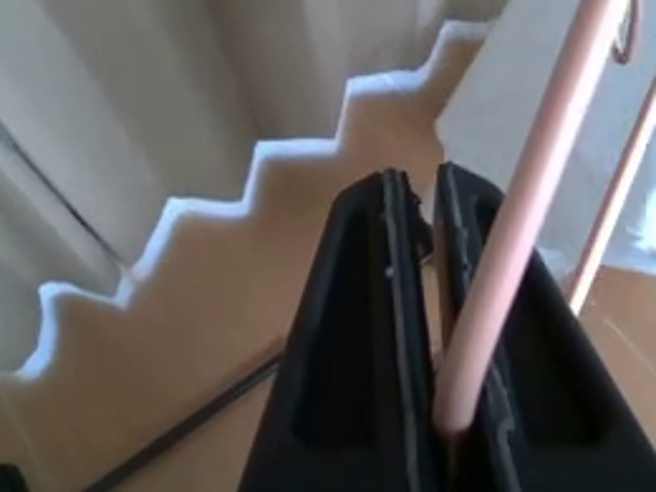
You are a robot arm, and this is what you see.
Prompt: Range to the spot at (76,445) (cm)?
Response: 125.8

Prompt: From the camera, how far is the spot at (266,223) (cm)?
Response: 137.8

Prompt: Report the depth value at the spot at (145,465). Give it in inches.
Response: 48.6

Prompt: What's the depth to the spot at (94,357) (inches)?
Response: 51.7

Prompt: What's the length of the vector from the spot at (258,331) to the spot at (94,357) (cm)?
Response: 26.4

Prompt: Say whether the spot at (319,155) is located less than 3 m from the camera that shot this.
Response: Yes.

